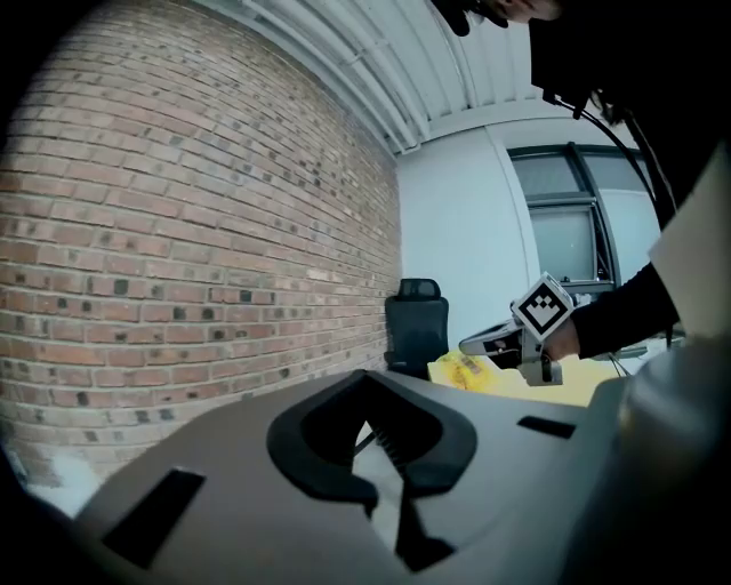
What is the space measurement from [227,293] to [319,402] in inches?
22.39

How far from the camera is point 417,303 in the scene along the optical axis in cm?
128.3

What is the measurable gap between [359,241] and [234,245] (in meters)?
0.715

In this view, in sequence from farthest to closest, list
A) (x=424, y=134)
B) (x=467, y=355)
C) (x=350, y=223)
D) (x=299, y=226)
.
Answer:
(x=424, y=134)
(x=350, y=223)
(x=299, y=226)
(x=467, y=355)

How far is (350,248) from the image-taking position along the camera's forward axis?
0.978 meters

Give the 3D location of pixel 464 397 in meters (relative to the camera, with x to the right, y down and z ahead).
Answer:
(0.047, 0.050, 0.066)

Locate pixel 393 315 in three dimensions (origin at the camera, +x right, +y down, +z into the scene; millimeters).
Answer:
(228, 198, 1255)

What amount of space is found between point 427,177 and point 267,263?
1.722 metres

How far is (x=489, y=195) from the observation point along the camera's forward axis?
118.3 cm

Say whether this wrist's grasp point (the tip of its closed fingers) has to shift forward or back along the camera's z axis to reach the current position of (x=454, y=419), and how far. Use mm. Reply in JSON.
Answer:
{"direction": "back", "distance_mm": 59}

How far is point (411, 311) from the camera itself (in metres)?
1.265

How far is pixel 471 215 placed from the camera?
1.275 meters

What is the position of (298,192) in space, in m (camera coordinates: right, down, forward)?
(-0.287, -0.434, 0.691)

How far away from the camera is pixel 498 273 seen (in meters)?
1.137

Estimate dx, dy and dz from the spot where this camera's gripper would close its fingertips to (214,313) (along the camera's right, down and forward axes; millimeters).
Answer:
(-457, 21, 316)

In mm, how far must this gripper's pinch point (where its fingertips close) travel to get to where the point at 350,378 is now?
22

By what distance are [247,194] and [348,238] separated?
0.574 m

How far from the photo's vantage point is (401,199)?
167.5cm

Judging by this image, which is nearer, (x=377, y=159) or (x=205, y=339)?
(x=205, y=339)

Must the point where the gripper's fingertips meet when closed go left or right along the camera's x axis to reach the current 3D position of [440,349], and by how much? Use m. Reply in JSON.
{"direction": "right", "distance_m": 0.581}

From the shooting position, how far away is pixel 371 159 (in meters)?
1.256

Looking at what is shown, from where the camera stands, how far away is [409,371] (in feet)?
3.827

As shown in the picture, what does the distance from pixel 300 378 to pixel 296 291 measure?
37.1 centimetres

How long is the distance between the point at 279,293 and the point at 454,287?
1289 millimetres

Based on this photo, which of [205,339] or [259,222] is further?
[259,222]

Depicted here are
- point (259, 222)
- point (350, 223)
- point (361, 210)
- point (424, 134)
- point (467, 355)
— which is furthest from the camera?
point (424, 134)

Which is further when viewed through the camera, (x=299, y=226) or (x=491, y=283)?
(x=491, y=283)
